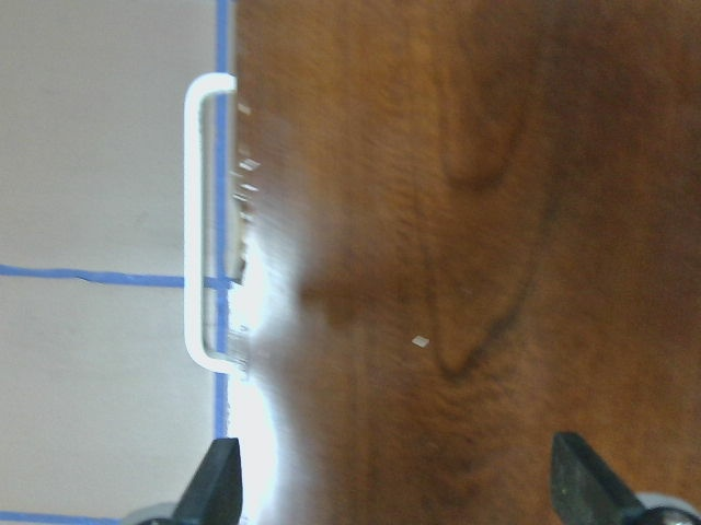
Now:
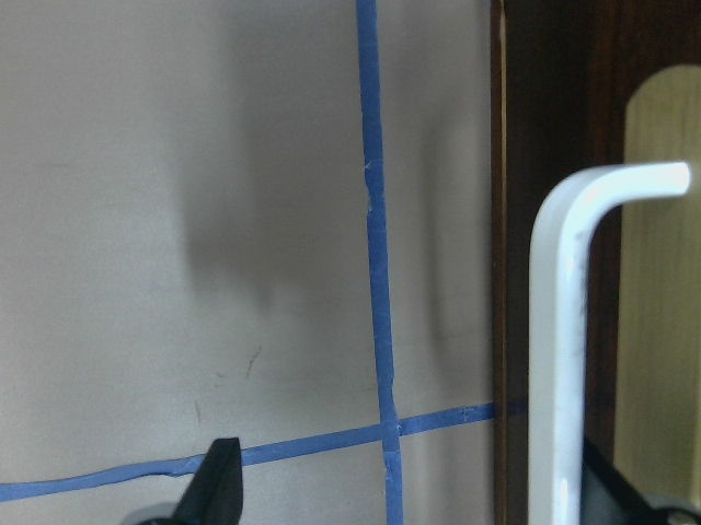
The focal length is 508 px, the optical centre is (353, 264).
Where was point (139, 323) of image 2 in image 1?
[81, 185]
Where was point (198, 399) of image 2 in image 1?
[107, 237]
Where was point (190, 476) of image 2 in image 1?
[98, 283]
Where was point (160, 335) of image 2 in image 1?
[91, 194]
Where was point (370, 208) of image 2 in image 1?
[220, 138]
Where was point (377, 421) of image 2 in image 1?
[213, 275]
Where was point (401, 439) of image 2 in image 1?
[228, 291]
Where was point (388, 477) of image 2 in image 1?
[217, 315]
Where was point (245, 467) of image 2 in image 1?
[130, 286]
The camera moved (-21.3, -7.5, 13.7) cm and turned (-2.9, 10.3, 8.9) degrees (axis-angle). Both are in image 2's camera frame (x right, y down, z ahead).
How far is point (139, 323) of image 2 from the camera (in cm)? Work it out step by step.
In image 1: (81, 185)
Lens distortion: small
With the camera's turn undone = (81, 185) rotated by (2.9, -10.3, -8.9) degrees = (-66, 203)
Parallax in x = -66 − 139 = -205 px
Pixels from centre = -66 − 353 = -419 px
Depth = (focal length × move right − pixels from centre × move ahead) ÷ parallax = (508 × (-21.3) − (-419) × 13.7) ÷ (-205) = (-10820.4 − (-5740.3)) ÷ (-205) = -5080.1 ÷ (-205) = 24.8 cm
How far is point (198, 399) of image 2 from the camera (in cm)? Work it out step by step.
In image 1: (107, 237)
Lens distortion: small
With the camera's turn undone = (107, 237) rotated by (2.9, -10.3, -8.9) degrees = (-22, 257)
Parallax in x = -22 − 198 = -220 px
Pixels from centre = -22 − 353 = -375 px
Depth = (focal length × move right − pixels from centre × move ahead) ÷ parallax = (508 × (-21.3) − (-375) × 13.7) ÷ (-220) = (-10820.4 − (-5137.5)) ÷ (-220) = -5682.9 ÷ (-220) = 25.8 cm
